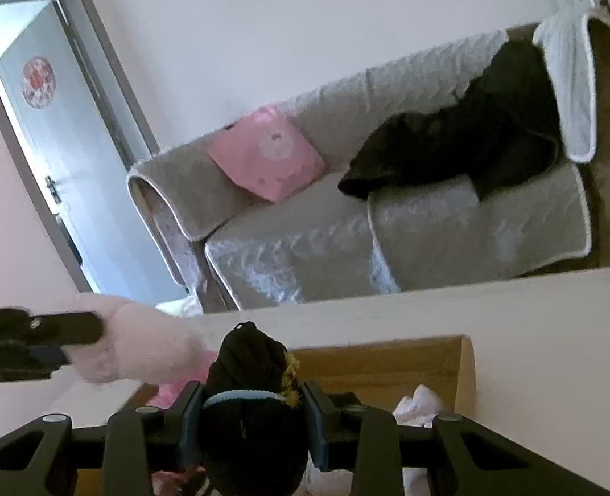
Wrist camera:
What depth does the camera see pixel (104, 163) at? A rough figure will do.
Estimated at 208cm.
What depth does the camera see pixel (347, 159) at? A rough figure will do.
Estimated at 163cm.
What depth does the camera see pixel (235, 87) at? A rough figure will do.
Estimated at 183cm.
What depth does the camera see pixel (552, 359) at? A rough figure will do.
Estimated at 30cm.
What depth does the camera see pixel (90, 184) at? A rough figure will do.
Estimated at 218cm.
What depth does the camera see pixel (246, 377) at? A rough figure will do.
Estimated at 12cm.
